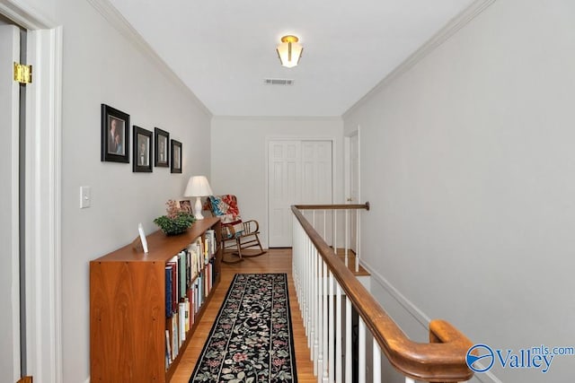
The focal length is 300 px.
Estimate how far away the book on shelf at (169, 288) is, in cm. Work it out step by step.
Endpoints: (169, 265), (168, 317)
Real size ≈ 31.9 cm
Apparent size = √((169 − 168)² + (317 − 265)²) = 52 px
Distance = focal length × real size / apparent size = 300 × 31.9 / 52 = 184.0 cm
